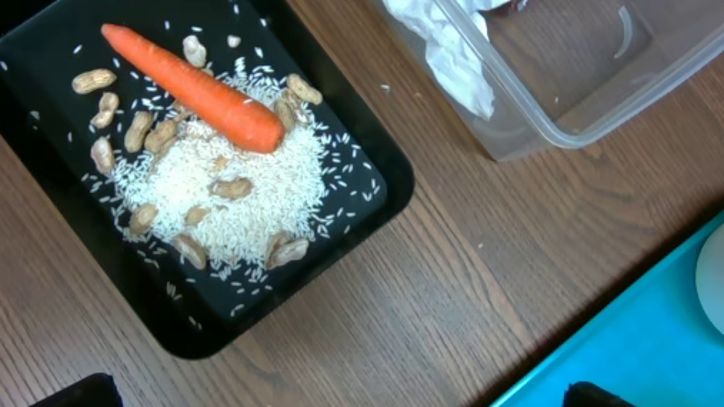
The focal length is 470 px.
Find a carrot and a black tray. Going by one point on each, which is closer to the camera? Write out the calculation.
Carrot: at (192, 86), depth ≈ 28.8 cm
Black tray: at (342, 222), depth ≈ 32.0 cm
Comparison: 28.8 < 32.0
Closer to the camera: carrot
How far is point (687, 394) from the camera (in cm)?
32.9
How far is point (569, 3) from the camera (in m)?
0.343
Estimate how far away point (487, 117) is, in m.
0.315
